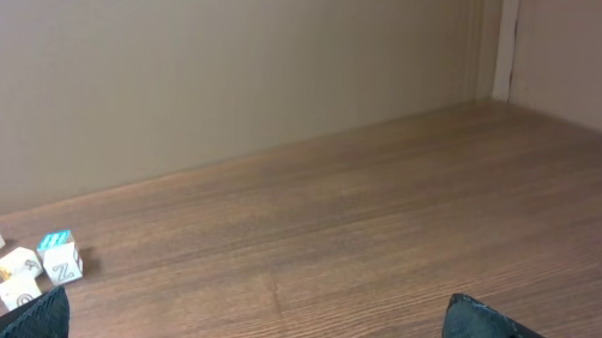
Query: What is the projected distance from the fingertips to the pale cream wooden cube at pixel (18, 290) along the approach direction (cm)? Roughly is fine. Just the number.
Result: 22
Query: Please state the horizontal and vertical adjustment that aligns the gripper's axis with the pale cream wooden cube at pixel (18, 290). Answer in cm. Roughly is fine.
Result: left by 23 and down by 19
